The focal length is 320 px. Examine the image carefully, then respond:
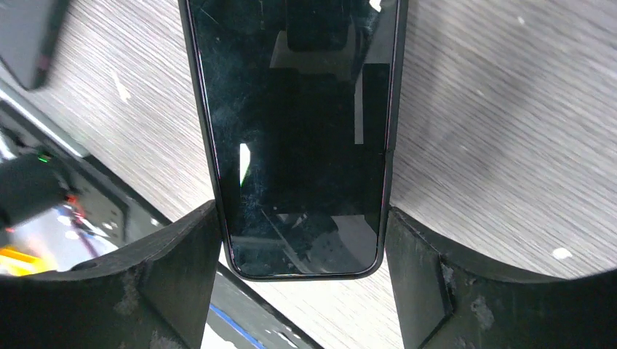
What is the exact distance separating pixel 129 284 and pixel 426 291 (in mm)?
79

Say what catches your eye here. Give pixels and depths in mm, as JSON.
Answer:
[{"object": "cased phone", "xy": [298, 109], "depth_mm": 115}]

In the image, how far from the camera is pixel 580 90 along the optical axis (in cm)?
10.5

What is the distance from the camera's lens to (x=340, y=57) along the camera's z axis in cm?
10.8

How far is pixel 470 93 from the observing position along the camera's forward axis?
12.1 centimetres

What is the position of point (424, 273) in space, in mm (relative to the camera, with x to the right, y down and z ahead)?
(35, 30, 95)

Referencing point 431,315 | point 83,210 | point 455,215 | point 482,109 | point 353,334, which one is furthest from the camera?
point 83,210

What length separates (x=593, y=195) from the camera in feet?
0.384

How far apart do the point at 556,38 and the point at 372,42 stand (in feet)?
0.196

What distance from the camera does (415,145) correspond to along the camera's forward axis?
14.1 centimetres

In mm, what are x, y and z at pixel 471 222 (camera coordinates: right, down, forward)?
(75, 22, 145)

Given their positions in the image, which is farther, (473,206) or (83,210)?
(83,210)

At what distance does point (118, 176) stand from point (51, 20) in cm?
13.4

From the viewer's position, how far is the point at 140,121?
235mm

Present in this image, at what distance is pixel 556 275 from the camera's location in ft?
0.451

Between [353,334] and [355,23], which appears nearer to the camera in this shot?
[355,23]

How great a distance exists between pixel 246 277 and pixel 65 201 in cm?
29.5

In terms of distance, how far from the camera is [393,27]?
104 mm
